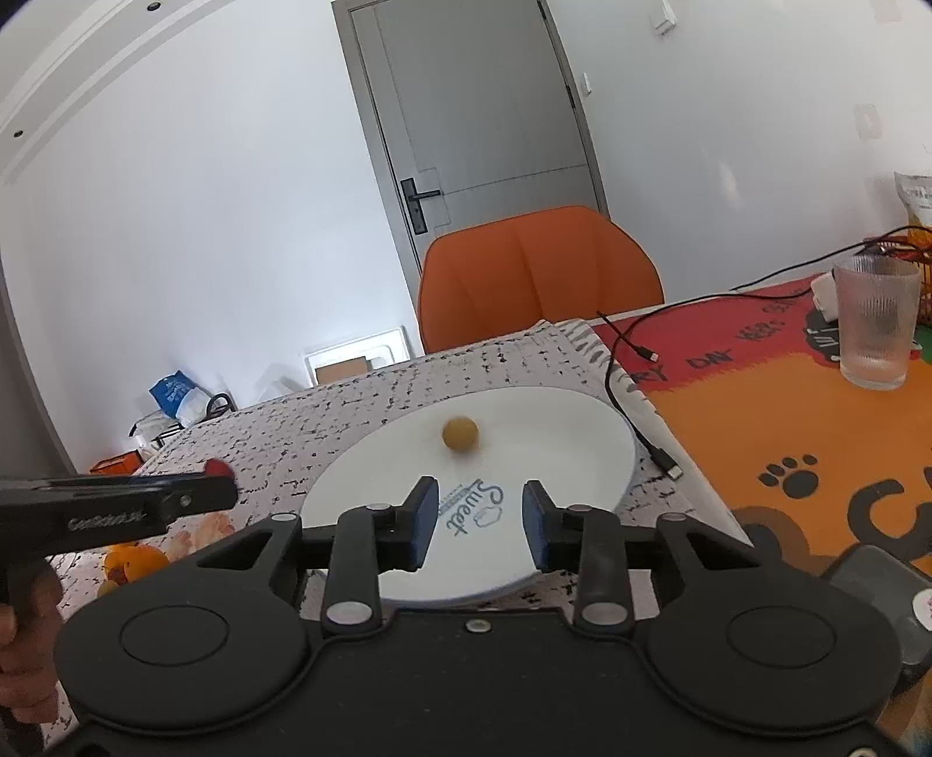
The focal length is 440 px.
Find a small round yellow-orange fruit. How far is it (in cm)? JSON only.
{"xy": [461, 432], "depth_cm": 31.6}
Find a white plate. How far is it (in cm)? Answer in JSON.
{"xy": [558, 437], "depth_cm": 29.0}
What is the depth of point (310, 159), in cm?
153.8
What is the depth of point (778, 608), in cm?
4.9
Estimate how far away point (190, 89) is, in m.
1.329
